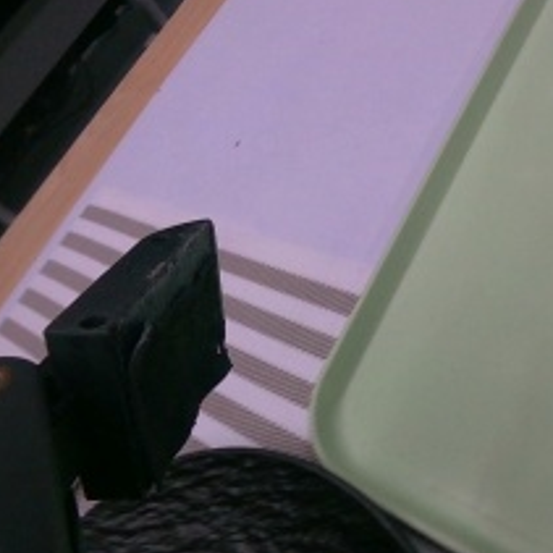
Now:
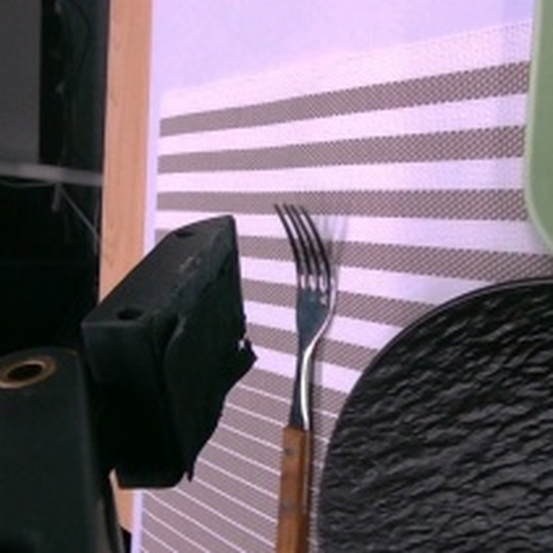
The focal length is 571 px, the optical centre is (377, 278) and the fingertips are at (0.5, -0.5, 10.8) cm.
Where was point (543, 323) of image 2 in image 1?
[280, 494]
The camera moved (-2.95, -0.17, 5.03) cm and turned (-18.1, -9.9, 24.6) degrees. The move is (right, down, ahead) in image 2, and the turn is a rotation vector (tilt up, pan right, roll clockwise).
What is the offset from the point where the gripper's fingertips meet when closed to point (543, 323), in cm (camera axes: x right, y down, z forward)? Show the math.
Match in image 1: (280, 494)
Lens distortion: small
Without the rotation = (280, 494) rotated by (18.1, 9.9, -24.6) degrees = (435, 307)
Parallax in x = 435 − 543 = -108 px
Pixels from centre = 435 − 377 = 58 px
Depth = (focal length × move right − pixels from centre × move ahead) / parallax = (571 × (-2.95) − 58 × 5.03) / (-108) = (-1684.45 − 291.74) / (-108) = -1976.19 / (-108) = 18.3 cm
Right of the camera = (x − centre x) × depth / focal length = (543 − 377) × 18.3 / 571 = 5.3 cm
Down from the camera = (y − centre y) × depth / focal length = (323 − 278) × 18.3 / 571 = 1.4 cm
From the fingertips = (right, down, depth) − fingertips = (5.3, 1.4, 18.3) − (0.5, -0.5, 10.8) = (4.8, 1.9, 7.5) cm
Is that point where the fingertips would close? no
